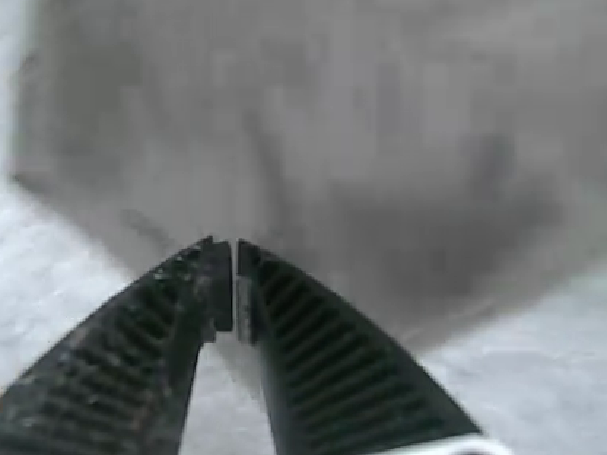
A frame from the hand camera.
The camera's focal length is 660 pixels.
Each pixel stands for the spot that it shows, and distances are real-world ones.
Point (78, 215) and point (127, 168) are 1.8 cm apart.
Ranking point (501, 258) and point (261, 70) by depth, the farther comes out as point (501, 258).
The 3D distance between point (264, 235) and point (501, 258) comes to 5.7 cm.
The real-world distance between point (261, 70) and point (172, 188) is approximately 3.6 cm.
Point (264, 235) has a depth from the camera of 15.9 cm.
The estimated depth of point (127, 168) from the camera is 14.9 cm.
